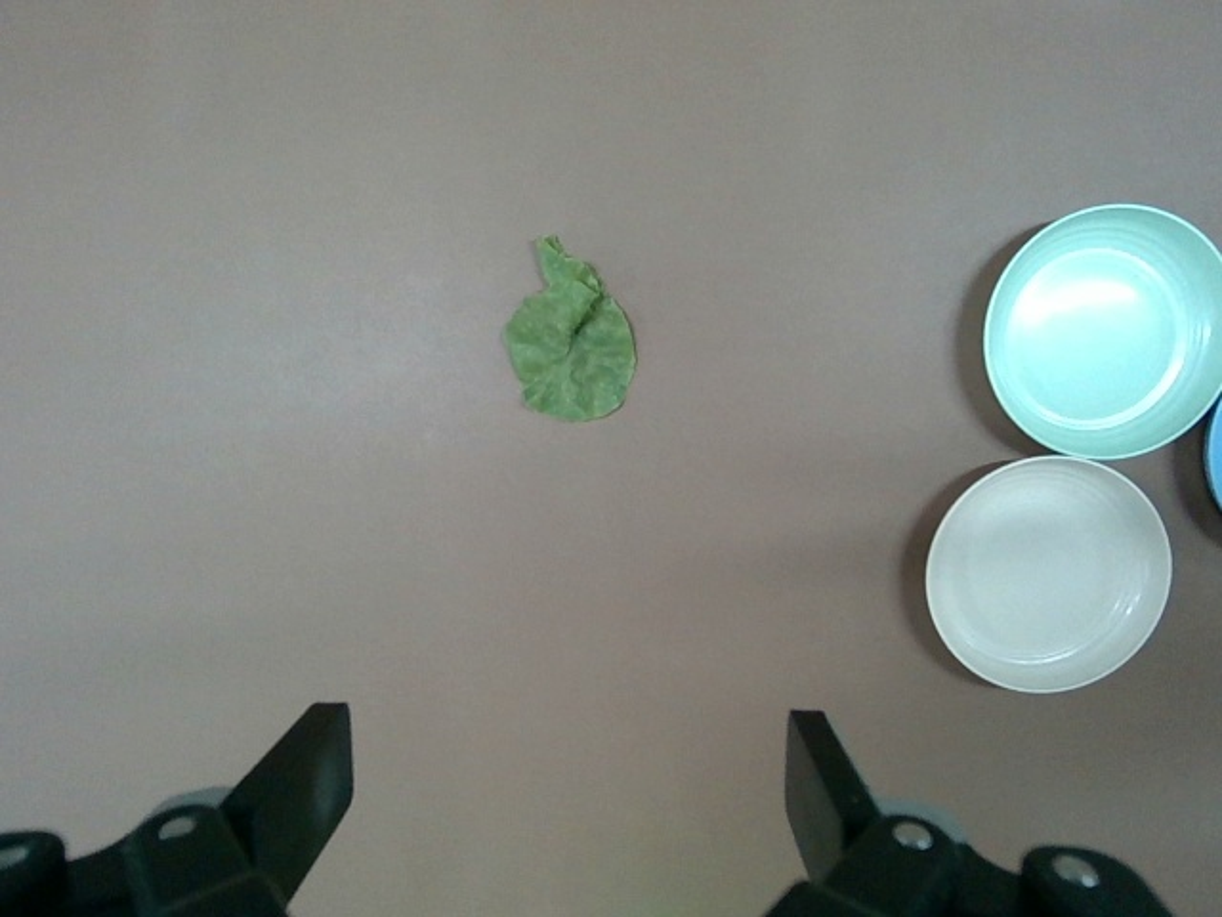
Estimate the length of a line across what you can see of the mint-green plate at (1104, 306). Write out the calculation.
Physical span: about 19.6 cm
Edge pixels: (1102, 207), (1102, 457)
Span in pixels = 457 - 207 = 250 px
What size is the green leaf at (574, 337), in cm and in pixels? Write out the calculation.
Physical span: about 11.9 cm
Edge pixels: (546, 414), (597, 276)
Span in pixels = sqrt((597 - 546)^2 + (414 - 276)^2) = 147 px
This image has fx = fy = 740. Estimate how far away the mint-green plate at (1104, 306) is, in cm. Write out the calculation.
Distance = focal length * physical span / span in pixels = 740 * 19.6 / 250 = 58.0 cm
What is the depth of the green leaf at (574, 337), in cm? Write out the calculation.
Distance = focal length * physical span / span in pixels = 740 * 11.9 / 147 = 59.9 cm
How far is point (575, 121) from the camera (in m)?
0.591
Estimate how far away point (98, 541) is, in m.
0.638
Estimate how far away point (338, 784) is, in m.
0.145
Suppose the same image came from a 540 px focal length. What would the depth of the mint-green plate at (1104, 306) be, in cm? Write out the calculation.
Distance = focal length * physical span / span in pixels = 540 * 19.6 / 250 = 42.3 cm
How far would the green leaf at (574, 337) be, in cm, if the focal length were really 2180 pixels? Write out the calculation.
Distance = focal length * physical span / span in pixels = 2180 * 11.9 / 147 = 176.5 cm
